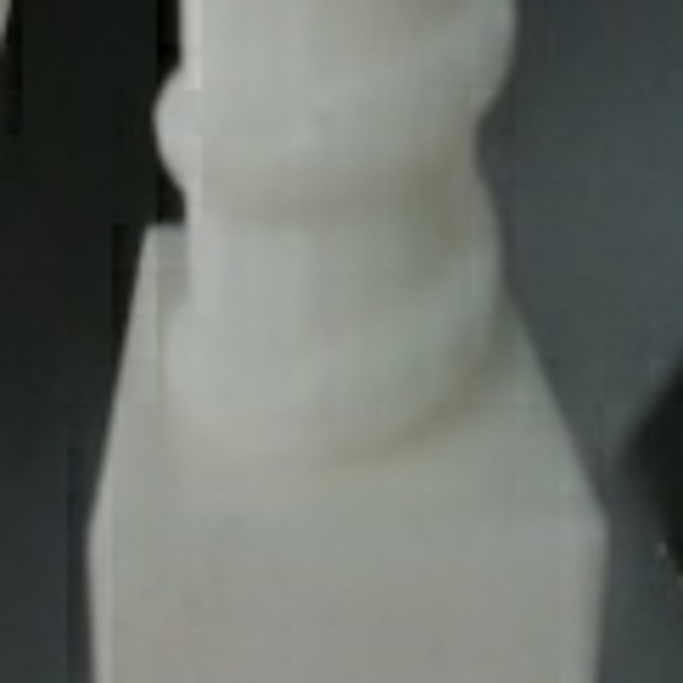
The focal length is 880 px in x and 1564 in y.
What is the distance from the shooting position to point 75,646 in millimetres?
151

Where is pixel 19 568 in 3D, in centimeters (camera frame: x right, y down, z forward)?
(-5.5, 2.2, 14.7)

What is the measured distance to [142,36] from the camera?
13.1 cm

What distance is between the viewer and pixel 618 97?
0.141 metres

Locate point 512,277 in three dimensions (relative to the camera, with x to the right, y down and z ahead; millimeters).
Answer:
(26, -6, 138)

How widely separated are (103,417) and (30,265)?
0.018 m

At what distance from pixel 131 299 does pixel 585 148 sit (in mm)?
72

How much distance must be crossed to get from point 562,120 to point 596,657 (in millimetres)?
54

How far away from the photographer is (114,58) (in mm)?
131

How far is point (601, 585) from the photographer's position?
157 mm

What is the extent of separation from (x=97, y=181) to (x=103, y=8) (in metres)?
0.015

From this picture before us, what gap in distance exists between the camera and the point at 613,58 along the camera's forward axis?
140 mm

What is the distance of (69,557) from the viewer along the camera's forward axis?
0.148 meters

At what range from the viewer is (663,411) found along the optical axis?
15.3cm

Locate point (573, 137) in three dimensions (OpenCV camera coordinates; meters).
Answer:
(0.036, -0.018, 0.142)

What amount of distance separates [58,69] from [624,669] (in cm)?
11.2

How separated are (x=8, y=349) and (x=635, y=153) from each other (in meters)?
0.101

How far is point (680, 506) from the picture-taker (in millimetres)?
157
